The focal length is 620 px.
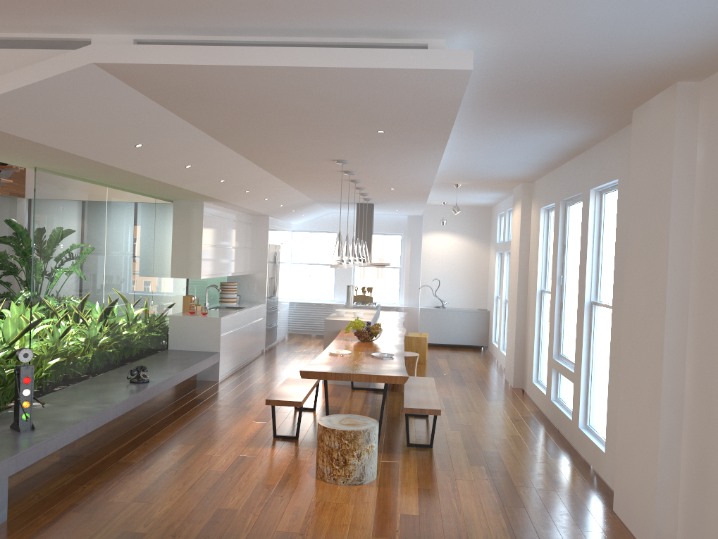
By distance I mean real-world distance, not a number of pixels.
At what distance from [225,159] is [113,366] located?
101 inches

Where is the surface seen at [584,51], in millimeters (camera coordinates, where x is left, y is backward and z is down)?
(-1111, -3077, -1073)

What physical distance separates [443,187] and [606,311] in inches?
165

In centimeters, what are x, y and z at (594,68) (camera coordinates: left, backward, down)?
(-126, -333, -107)

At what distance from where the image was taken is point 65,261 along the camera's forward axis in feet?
18.0

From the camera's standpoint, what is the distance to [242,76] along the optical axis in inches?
123

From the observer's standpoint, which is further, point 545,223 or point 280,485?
point 545,223

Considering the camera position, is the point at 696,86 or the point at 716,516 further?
the point at 696,86

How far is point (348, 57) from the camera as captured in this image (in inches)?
114

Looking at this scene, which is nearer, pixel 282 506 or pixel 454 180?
pixel 282 506

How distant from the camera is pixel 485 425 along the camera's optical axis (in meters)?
6.30

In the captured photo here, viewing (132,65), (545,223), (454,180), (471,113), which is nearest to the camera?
(132,65)

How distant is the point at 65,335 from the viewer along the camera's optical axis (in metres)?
5.54

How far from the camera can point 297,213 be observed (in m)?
11.1

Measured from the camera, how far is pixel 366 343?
270 inches

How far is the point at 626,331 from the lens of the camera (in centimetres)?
413

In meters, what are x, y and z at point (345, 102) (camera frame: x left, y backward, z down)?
(0.08, -3.55, -0.95)

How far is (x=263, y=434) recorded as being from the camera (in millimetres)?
5687

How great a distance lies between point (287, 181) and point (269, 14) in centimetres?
481

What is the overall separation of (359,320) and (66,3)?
477cm

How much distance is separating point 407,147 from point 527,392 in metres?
4.30

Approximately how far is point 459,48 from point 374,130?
4.20 ft

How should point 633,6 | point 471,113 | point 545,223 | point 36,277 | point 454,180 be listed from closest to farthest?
point 633,6
point 471,113
point 36,277
point 545,223
point 454,180
